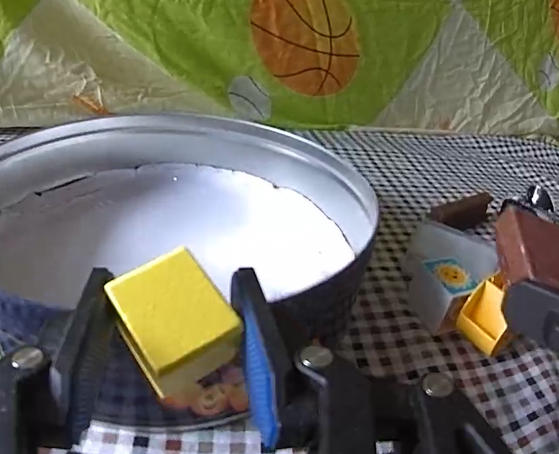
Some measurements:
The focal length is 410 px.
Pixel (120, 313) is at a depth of 9.4 cm.
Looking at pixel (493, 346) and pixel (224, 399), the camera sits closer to pixel (224, 399).
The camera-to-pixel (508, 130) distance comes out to 63.6 cm.
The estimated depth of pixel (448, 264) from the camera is 25.6 cm.
